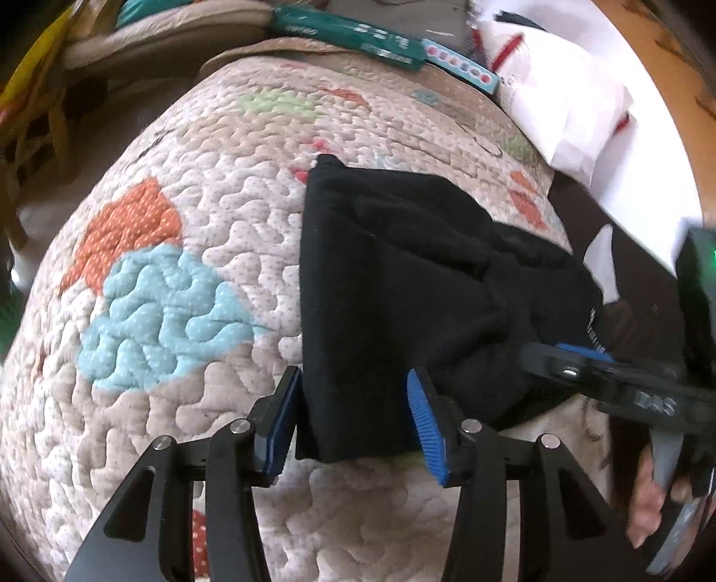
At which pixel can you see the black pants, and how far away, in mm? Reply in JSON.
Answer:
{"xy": [402, 286], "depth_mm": 149}

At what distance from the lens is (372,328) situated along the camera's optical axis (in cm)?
13.0

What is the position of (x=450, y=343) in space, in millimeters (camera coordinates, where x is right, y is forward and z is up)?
(50, 139, -22)

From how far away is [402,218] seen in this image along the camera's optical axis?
17.1cm

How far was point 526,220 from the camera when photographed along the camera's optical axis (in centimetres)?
34.4

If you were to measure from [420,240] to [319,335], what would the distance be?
0.094m

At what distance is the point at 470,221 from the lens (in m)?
0.226

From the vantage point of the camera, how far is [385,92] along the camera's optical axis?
15.01 inches

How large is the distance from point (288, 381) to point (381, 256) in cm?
8.5

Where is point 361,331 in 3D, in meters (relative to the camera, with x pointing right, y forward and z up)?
(0.003, 0.126, -0.014)

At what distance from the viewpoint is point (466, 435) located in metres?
0.069

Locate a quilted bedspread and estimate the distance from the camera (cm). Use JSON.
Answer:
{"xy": [178, 403], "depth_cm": 9.6}

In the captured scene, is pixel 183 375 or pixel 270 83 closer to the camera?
pixel 183 375

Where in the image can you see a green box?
[349,33]

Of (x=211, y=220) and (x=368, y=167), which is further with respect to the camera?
(x=368, y=167)

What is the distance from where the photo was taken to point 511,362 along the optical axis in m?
0.143

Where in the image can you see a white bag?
(564, 103)

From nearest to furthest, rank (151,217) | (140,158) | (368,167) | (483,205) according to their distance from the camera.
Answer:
1. (151,217)
2. (140,158)
3. (368,167)
4. (483,205)

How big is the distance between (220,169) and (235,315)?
0.117m

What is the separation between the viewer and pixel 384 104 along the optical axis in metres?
0.344

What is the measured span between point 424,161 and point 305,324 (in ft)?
0.914
